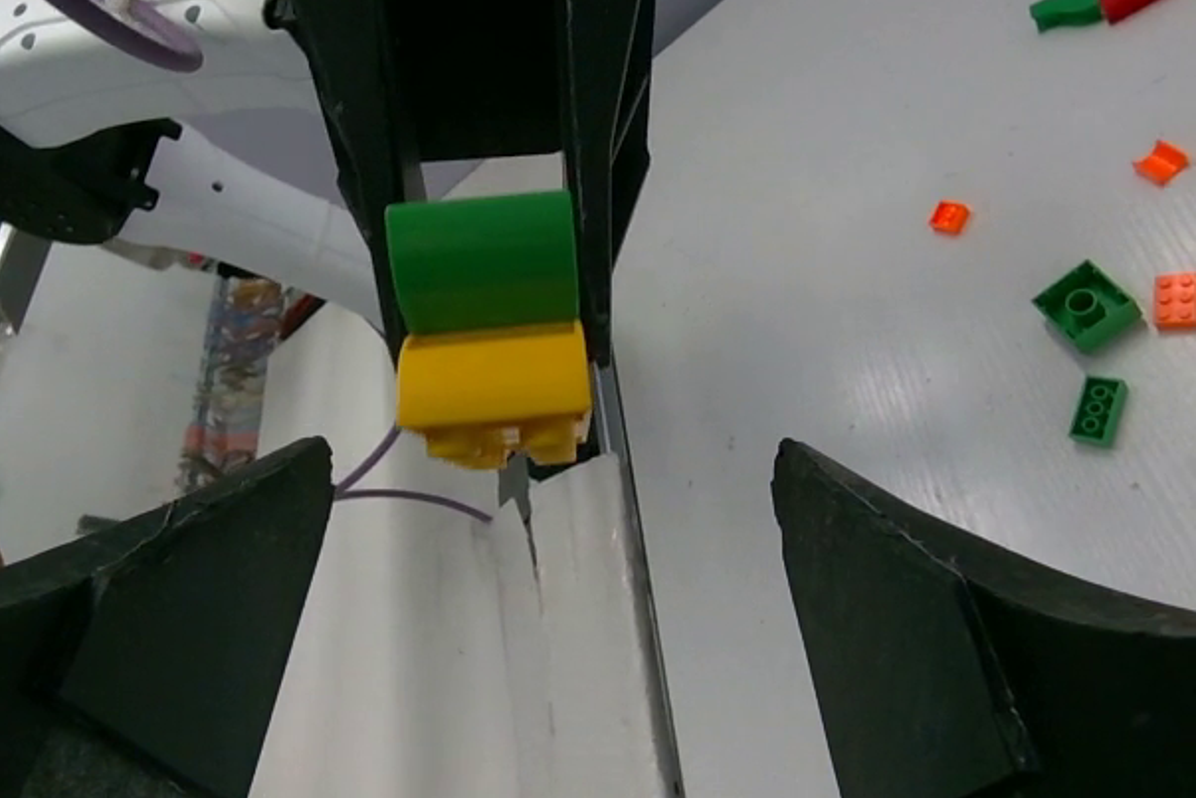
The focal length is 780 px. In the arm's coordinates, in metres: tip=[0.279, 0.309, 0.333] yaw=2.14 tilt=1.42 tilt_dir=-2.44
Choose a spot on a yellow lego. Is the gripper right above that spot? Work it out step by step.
Yellow lego: pixel (490, 393)
Spot straight below the gripper: (549, 455)
Gap right in the image ~ 0.010 m (as if seen from straight overhead; perspective puts the point's pixel left of the landing spot)
Gap up in the image ~ 0.002 m
Image right, in the arm's axes = (cos(yaw), sin(yaw)) = (cos(2.14), sin(2.14)) = (-0.539, 0.842)
Image up, in the arm's axes = (-sin(yaw), cos(yaw)) = (-0.842, -0.539)
Move = gap right * image right + gap up * image up = 0.010 * (-0.539, 0.842) + 0.002 * (-0.842, -0.539) = (-0.007, 0.007) m
Goal = tip + move = (0.279, 0.309) + (-0.007, 0.007) = (0.272, 0.316) m
Distance to move = sqrt((-0.007)**2 + 0.007**2) = 0.010 m
Lined up (within 0.02 m)? 0.010 < 0.02, so yes
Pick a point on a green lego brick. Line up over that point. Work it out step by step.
Green lego brick: pixel (1084, 303)
Spot straight below the gripper: (549, 455)
Gap right in the image ~ 0.060 m
Gap up in the image ~ 0.151 m
Image right, in the arm's axes = (cos(yaw), sin(yaw)) = (cos(2.14), sin(2.14)) = (-0.539, 0.842)
Image up, in the arm's axes = (-sin(yaw), cos(yaw)) = (-0.842, -0.539)
Move = gap right * image right + gap up * image up = 0.060 * (-0.539, 0.842) + 0.151 * (-0.842, -0.539) = (-0.159, -0.031) m
Goal = tip + move = (0.279, 0.309) + (-0.159, -0.031) = (0.120, 0.278) m
Distance to move = sqrt((-0.159)**2 + (-0.031)**2) = 0.162 m
Lined up already (within 0.02 m)? 0.162 >= 0.02, so no
